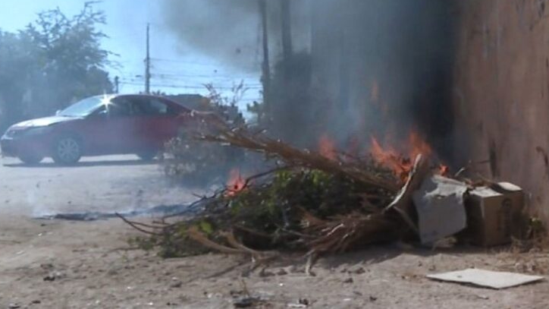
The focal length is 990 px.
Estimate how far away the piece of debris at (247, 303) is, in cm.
639.5
